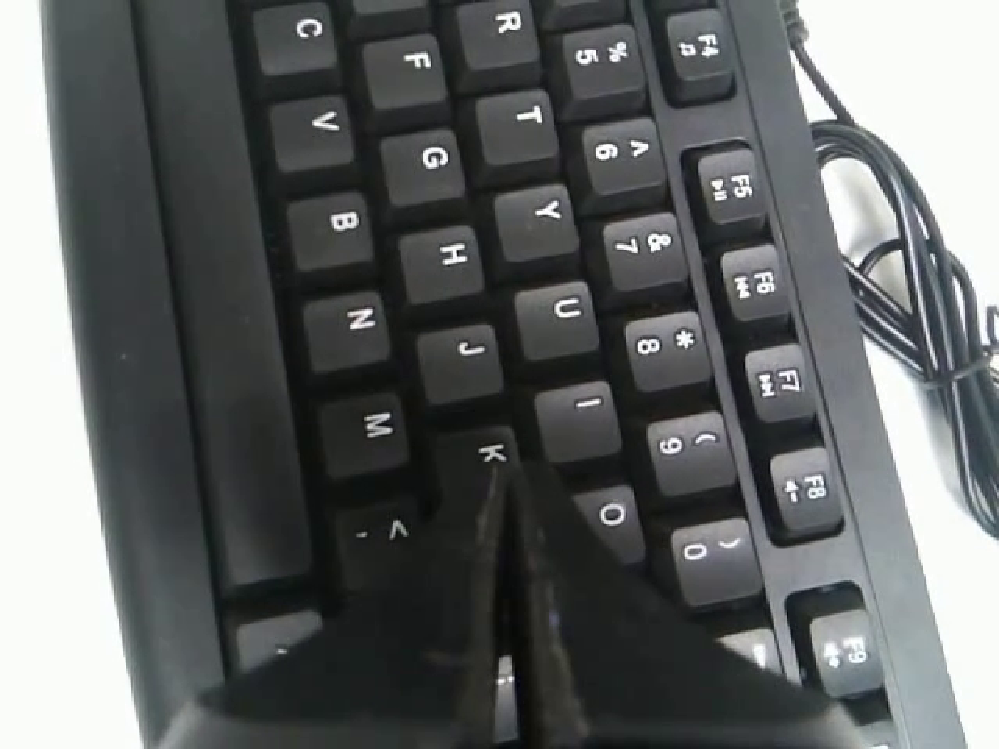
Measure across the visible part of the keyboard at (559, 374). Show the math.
Actual size ≈ 14.8 cm
Endpoints: (81, 374), (868, 374)
Size in the image = 868 - 81 = 787 px
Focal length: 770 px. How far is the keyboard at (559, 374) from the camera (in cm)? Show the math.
Depth = focal length × actual size / size in the image = 770 × 14.8 / 787 = 14.5 cm
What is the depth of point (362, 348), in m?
0.14
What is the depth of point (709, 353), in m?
0.14
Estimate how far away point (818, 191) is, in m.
0.15
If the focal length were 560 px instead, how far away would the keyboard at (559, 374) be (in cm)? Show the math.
Depth = focal length × actual size / size in the image = 560 × 14.8 / 787 = 10.5 cm
